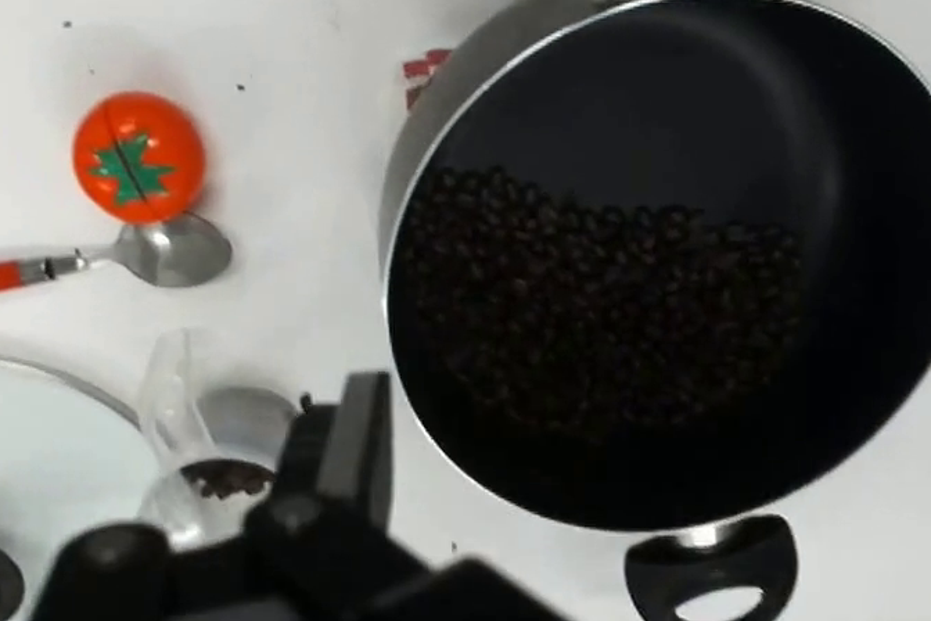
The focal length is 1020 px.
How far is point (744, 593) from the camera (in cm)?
48.3
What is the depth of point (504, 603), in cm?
9.3
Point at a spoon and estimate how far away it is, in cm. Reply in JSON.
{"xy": [175, 254], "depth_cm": 48.9}
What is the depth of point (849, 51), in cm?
40.7
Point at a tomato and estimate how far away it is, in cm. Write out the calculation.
Pixel: (137, 146)
Endpoints: (92, 109), (189, 206)
Apparent span = √((189 − 92)² + (206 − 109)²) = 137 px
Actual span ≈ 5.7 cm
Distance = focal length × actual span ÷ apparent span = 1020 × 5.7 ÷ 137 = 42.4 cm
